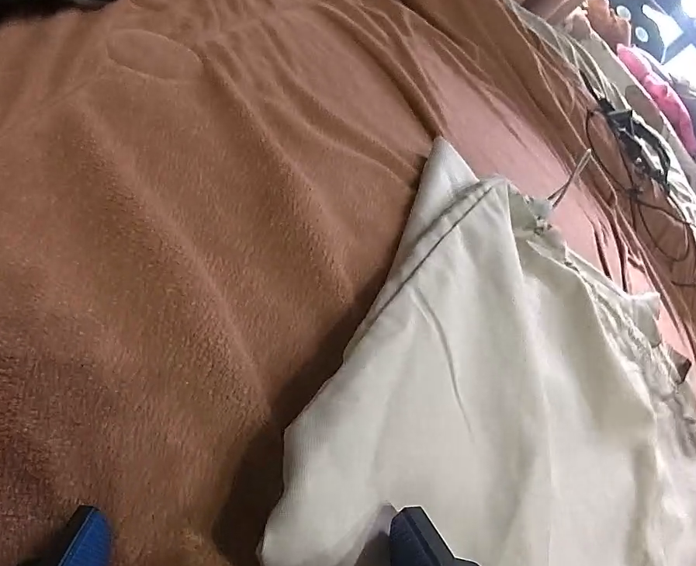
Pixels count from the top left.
[request] What's the distance between point <474, 125> and point <572, 384> in mm? Roughly is fine. Return JSON.
[reply] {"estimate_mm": 280}
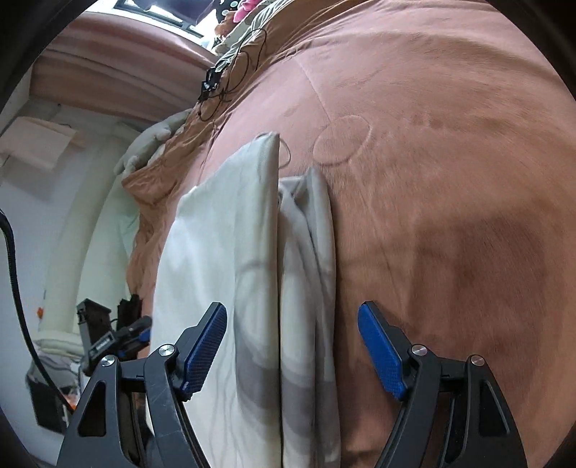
[request] What's the distance between point <372, 214> and point <331, 211> in mm? Roughly is fine. Return JSON.
[reply] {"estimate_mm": 33}
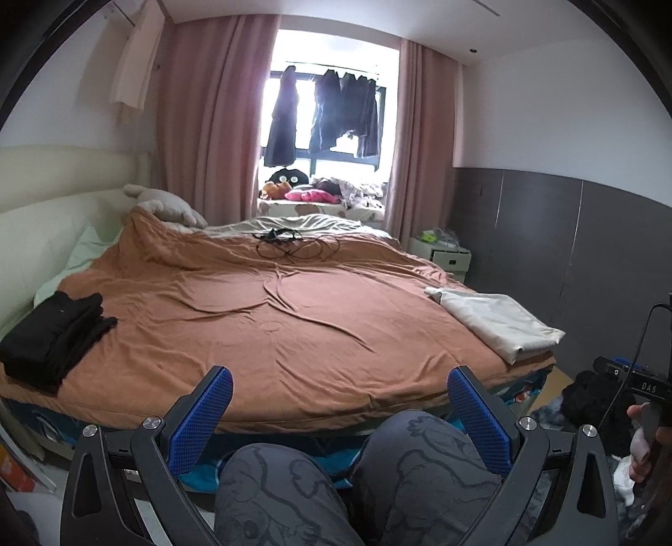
[request] What's the distance between point <345, 123> and point <328, 81> in mm? Roughly is fine. Return JSON.
[reply] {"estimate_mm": 513}
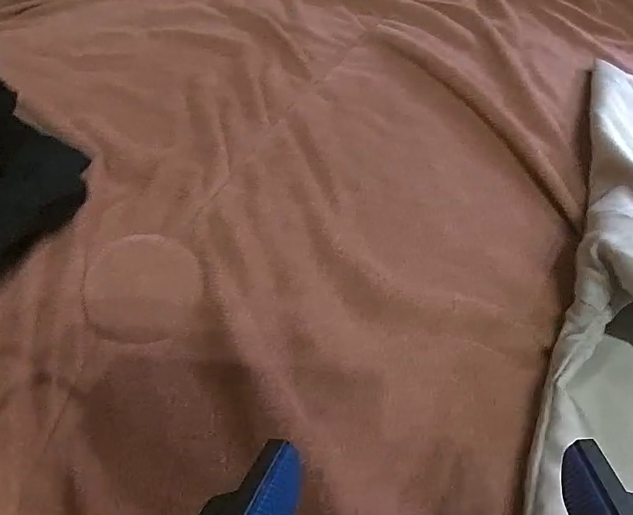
[request] What's the distance between point <22, 512> and point <96, 487> in mm? Roughly is fine. Return JSON.
[reply] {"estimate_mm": 34}
